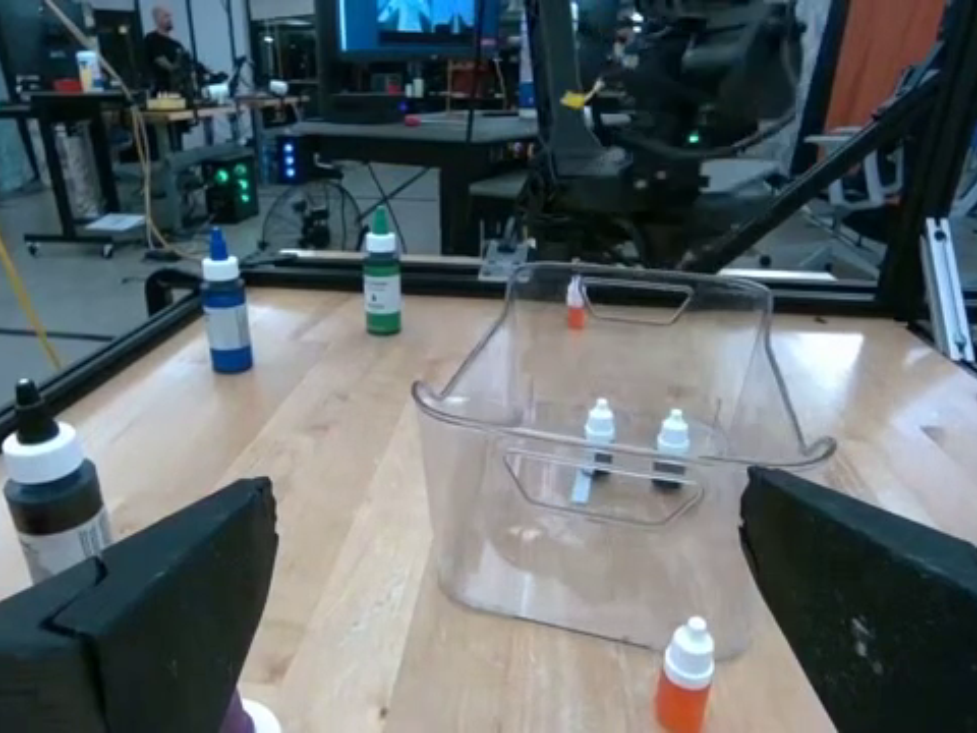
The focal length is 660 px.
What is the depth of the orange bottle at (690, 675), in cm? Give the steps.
True span ≈ 1.6 cm
Opposite edges: (663, 670), (711, 679)
Apparent span = √((711 - 663)² + (679 - 670)²) = 49 px
Distance = focal length · true span / apparent span = 660 · 1.6 / 49 = 21.6 cm
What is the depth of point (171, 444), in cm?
44.2
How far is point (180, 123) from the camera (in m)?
3.818
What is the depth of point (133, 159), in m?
4.070
